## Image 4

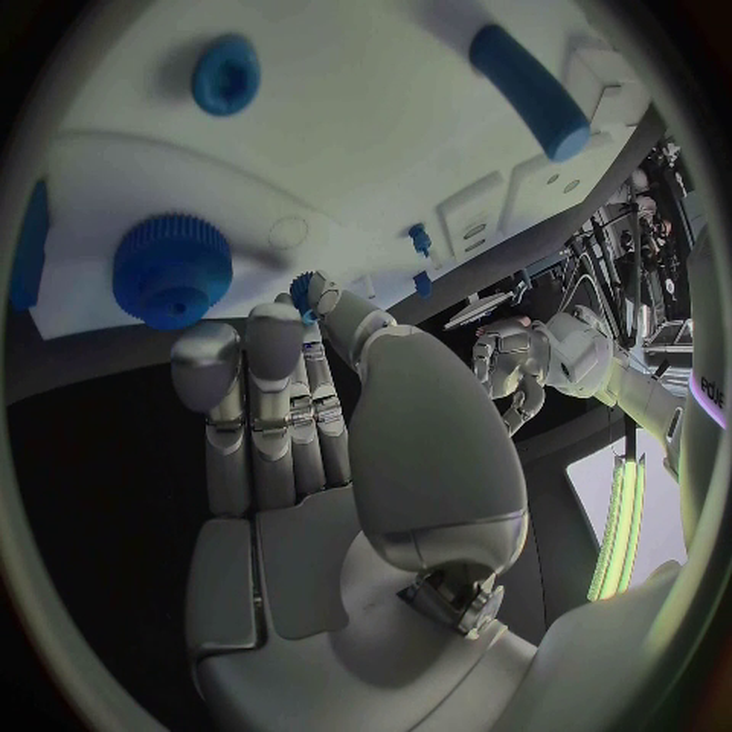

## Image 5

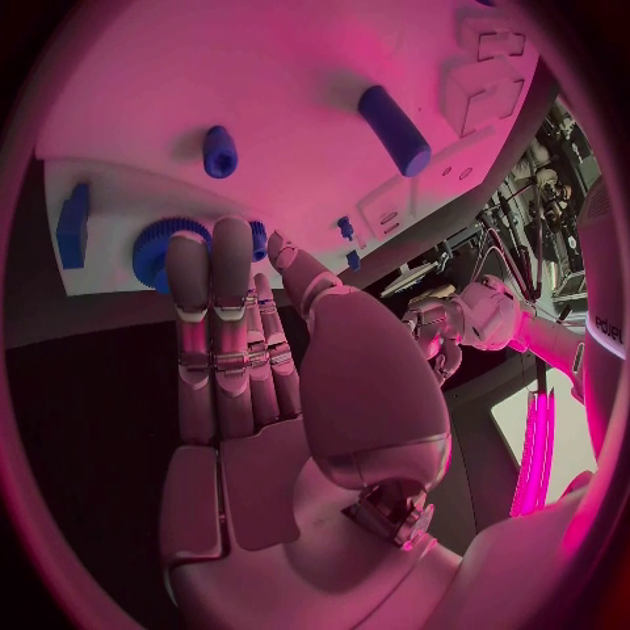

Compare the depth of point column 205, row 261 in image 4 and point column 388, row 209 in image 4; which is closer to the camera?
point column 205, row 261 in image 4

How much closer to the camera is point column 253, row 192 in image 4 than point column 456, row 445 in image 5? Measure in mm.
1441 mm

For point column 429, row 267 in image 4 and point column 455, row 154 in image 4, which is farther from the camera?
point column 429, row 267 in image 4

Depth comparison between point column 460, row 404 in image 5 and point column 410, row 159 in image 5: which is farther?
point column 460, row 404 in image 5

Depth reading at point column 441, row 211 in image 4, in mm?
about 121 mm

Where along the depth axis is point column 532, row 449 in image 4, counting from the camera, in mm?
about 2254 mm

